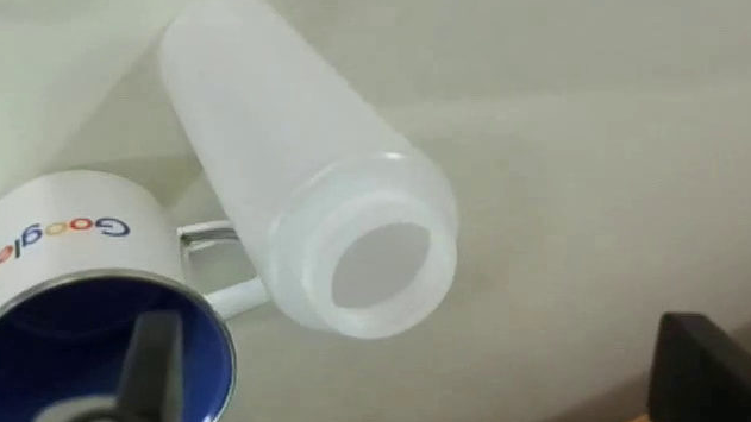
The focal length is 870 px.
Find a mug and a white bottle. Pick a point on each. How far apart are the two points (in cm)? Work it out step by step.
Mug: pixel (76, 258), depth ≈ 28.2 cm
White bottle: pixel (335, 195), depth ≈ 19.0 cm
Gap in the image plane ≈ 7.6 cm
Depth gap = 28.2 − 19.0 = 9.2 cm
Straight-line distance = √(gap in the image plane² + depth gap²) = √(7.6² + 9.2²) = 11.9 cm
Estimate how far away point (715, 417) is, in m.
0.139
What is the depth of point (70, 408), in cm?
34.6
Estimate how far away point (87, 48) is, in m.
0.321
